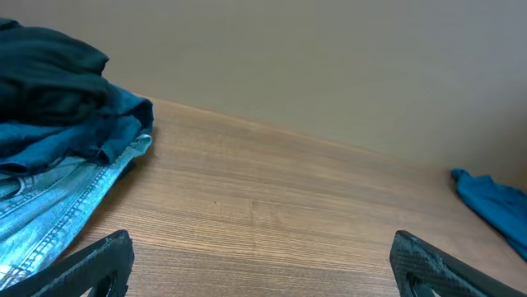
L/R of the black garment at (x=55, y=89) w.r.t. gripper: left
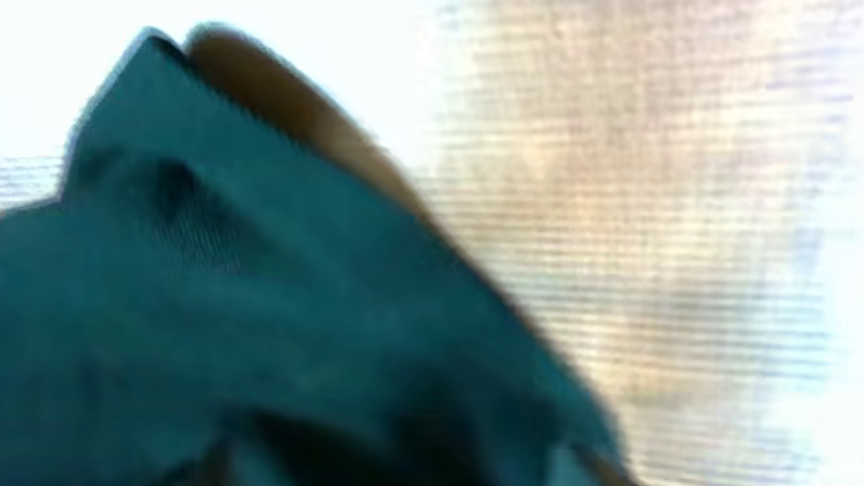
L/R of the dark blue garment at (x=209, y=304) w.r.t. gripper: left
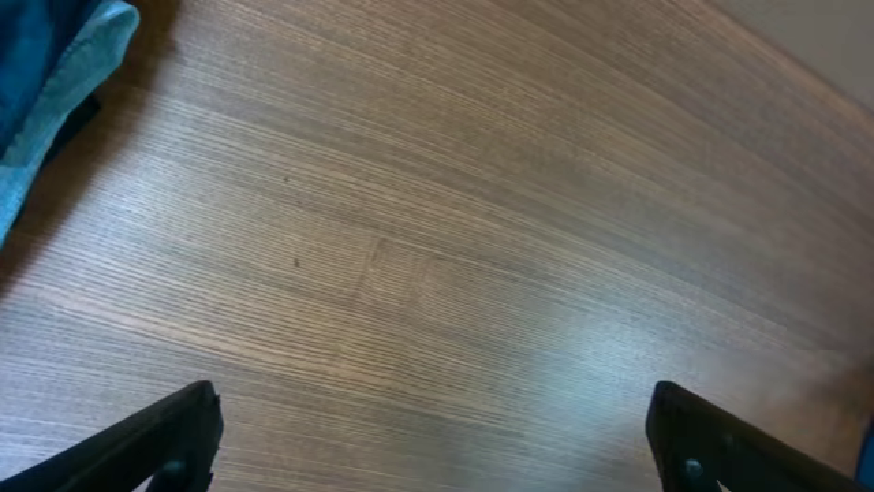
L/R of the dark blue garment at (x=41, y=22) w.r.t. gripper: left
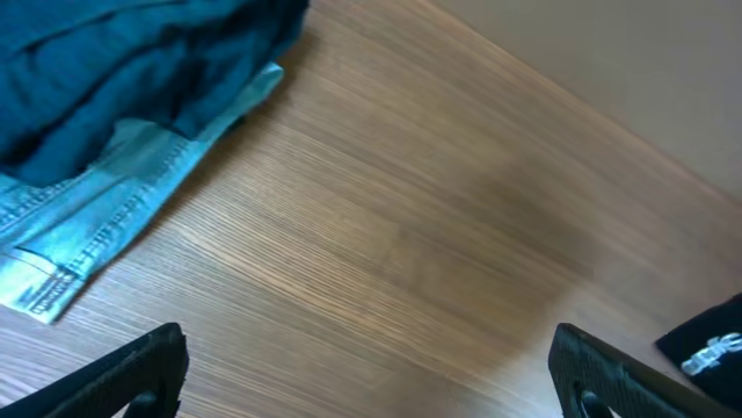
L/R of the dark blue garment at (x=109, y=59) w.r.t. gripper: left
